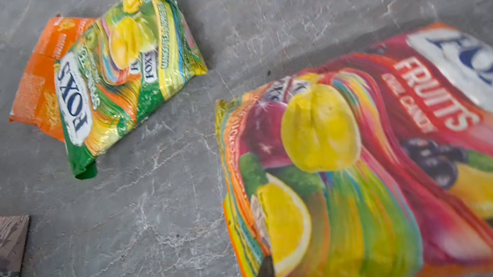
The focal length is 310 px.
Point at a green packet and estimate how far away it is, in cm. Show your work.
Pixel: (133, 59)
Edges: (62, 127), (182, 15)
Apparent size = sqrt((182 - 62)**2 + (127 - 15)**2) = 164 px
True size ~ 14.8 cm
Distance from the camera = focal length * true size / apparent size = 310 * 14.8 / 164 = 28.0 cm
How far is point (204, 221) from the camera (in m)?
0.220
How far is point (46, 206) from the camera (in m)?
0.310
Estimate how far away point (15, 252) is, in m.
0.291
